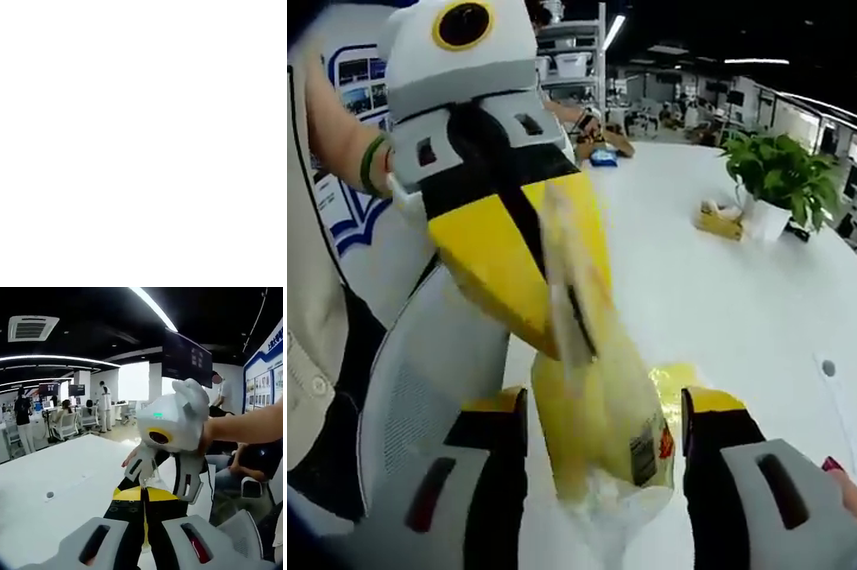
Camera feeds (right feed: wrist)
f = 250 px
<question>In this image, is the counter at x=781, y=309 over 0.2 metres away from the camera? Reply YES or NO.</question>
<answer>YES</answer>
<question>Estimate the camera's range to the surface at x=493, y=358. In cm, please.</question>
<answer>Somewhere near 41.0 centimetres.</answer>
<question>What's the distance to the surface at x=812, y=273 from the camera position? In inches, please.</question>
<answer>Roughly 17.6 inches from the viewpoint.</answer>
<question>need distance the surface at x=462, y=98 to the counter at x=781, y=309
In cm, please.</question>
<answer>60.0 centimetres</answer>
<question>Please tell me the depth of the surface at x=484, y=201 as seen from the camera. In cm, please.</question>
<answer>Roughly 6.5 centimetres from the viewpoint.</answer>
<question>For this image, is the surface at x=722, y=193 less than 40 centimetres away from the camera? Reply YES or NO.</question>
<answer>NO</answer>
